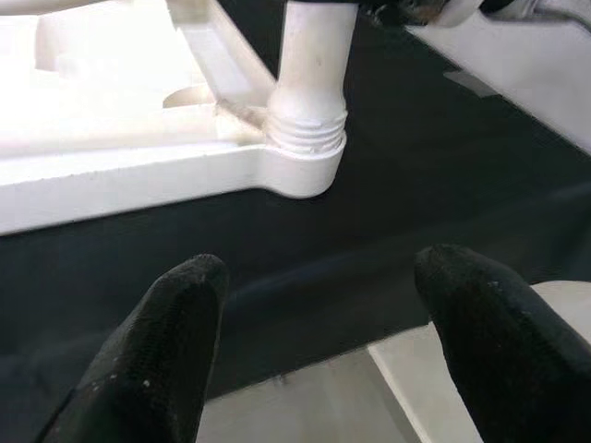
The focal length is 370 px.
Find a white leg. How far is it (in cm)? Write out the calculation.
Location: (307, 103)
Edges: (280, 74), (342, 80)
Size in the image = √((342 - 280)² + (80 - 74)²) = 62 px
True size ≈ 3.5 cm
Depth = focal length × true size / size in the image = 370 × 3.5 / 62 = 20.9 cm
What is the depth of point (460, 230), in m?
0.257
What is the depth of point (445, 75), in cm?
42.3
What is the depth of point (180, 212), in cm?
22.9
